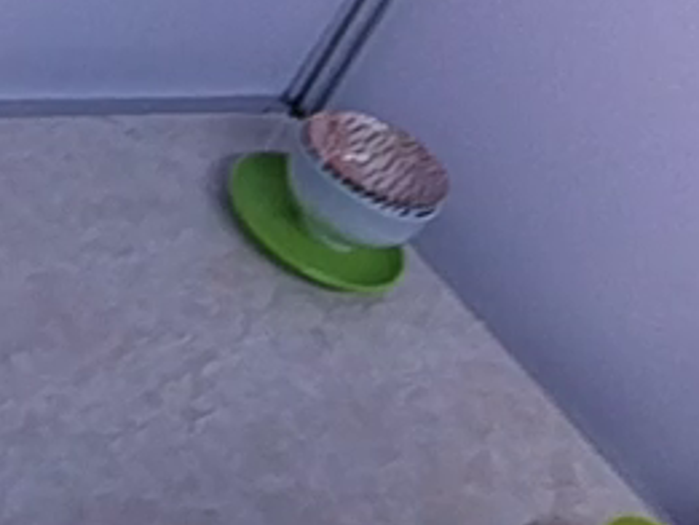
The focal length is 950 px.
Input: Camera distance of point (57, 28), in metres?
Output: Around 0.652m.
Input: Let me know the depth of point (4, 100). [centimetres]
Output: Approximately 66.6cm.
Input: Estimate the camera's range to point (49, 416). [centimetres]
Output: Roughly 46.0cm.
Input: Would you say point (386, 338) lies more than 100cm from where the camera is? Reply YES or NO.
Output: NO
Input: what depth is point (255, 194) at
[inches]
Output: Roughly 27.6in.
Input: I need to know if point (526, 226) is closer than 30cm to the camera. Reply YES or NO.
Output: NO
